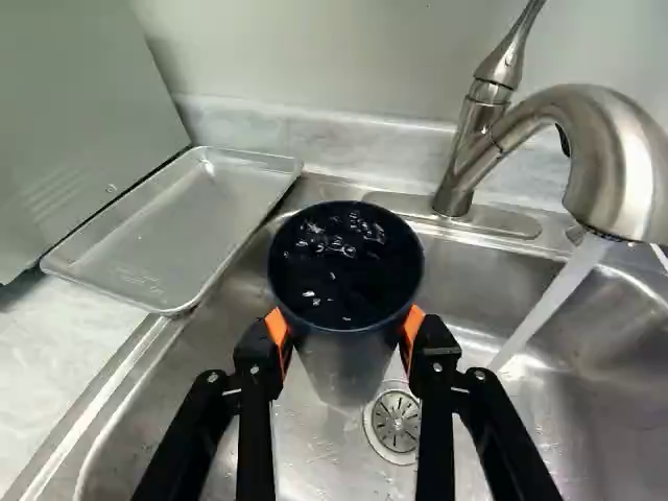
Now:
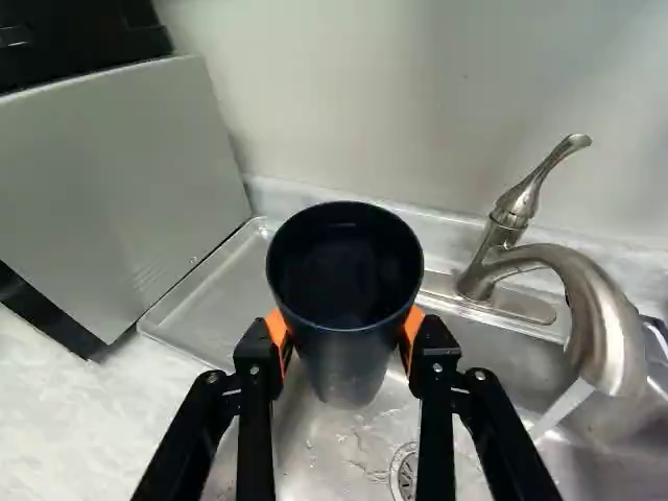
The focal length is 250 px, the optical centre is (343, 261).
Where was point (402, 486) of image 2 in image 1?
[377, 427]
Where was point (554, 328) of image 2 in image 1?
[539, 242]
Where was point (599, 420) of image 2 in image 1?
[586, 344]
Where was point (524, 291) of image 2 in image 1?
[507, 208]
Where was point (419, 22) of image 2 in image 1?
out of view
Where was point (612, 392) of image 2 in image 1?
[635, 240]
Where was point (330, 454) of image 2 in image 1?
[298, 401]
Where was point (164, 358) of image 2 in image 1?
[76, 300]
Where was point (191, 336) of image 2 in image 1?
[111, 275]
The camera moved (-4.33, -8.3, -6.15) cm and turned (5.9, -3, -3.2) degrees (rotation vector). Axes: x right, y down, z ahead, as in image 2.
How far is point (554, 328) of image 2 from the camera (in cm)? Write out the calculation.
In image 1: (539, 242)
Lens distortion: small
Corrected for the turn = (539, 242) rotated by (-5.9, 3, 3.2) degrees = (561, 279)
Parallax in y = 279 - 328 = -49 px
Pixels from centre = 279 - 261 = 18 px
Depth = (focal length * move down - pixels from centre * move ahead) / parallax = (250 * (-8.3) - 18 * (-6.15)) / (-49) = (-2075 - (-110.7)) / (-49) = -1964.3 / (-49) = 40.1 cm
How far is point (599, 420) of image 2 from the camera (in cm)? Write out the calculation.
In image 1: (586, 344)
Lens distortion: too large to triangulate
Depth: about 38.7 cm
